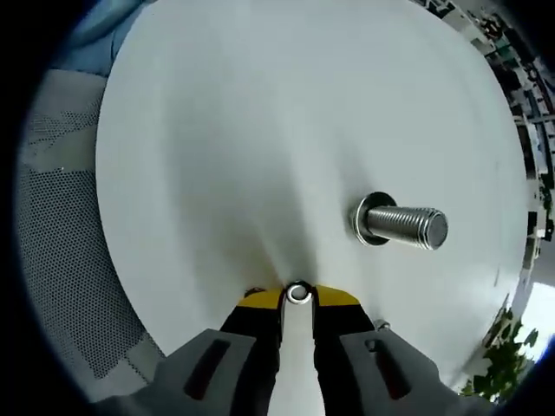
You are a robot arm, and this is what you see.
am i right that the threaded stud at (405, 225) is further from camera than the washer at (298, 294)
no
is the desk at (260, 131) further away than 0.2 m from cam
no
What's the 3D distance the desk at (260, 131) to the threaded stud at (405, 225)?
0.104 m
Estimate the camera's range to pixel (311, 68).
0.118 m
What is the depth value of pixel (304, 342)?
0.125 m
